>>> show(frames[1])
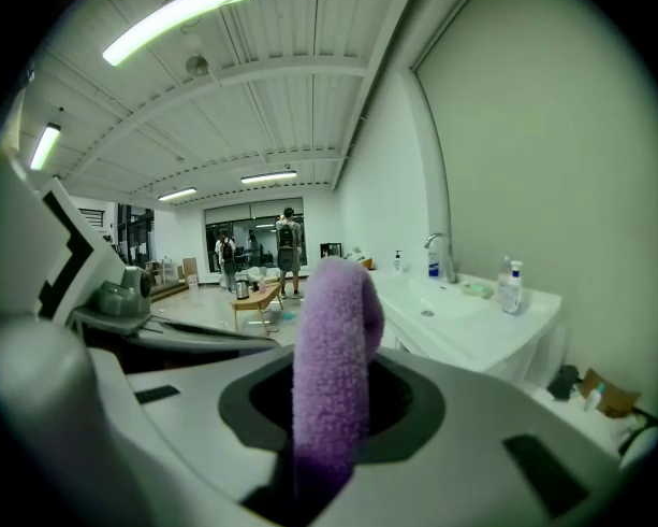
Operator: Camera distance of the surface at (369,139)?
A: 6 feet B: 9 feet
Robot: A: 6 feet
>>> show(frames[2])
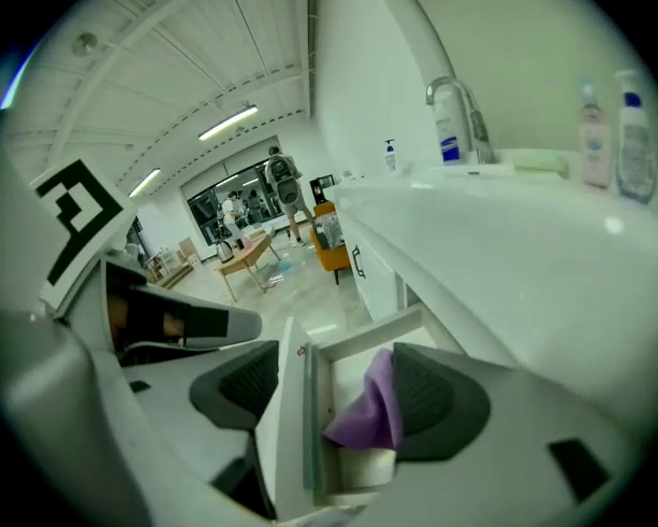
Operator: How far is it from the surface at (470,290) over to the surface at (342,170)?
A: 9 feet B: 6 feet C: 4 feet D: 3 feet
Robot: A: 9 feet
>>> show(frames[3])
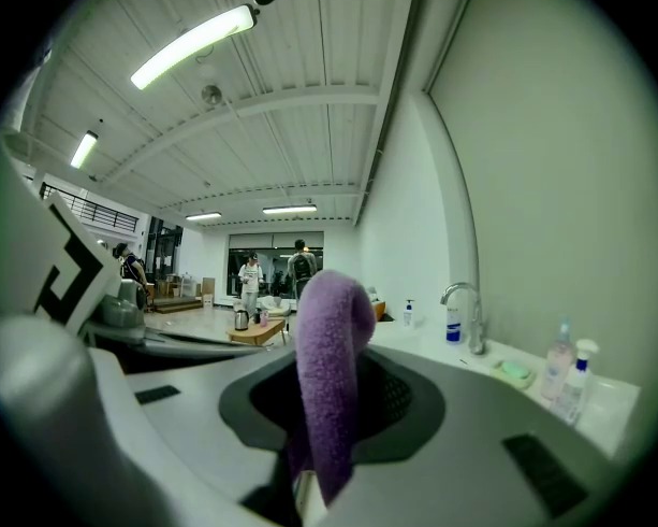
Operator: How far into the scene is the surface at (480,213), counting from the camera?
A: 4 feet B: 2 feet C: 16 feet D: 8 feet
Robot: B: 2 feet
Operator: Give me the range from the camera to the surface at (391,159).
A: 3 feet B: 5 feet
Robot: B: 5 feet
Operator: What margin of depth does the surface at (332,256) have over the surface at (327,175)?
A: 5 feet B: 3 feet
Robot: A: 5 feet
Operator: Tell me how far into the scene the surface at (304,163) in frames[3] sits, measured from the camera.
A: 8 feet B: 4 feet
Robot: A: 8 feet
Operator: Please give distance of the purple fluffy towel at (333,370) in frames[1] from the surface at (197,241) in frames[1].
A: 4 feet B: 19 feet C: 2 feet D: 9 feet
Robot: B: 19 feet
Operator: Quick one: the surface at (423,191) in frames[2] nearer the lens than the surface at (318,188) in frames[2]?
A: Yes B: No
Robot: A: Yes
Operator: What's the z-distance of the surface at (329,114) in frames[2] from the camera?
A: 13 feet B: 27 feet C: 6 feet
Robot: C: 6 feet
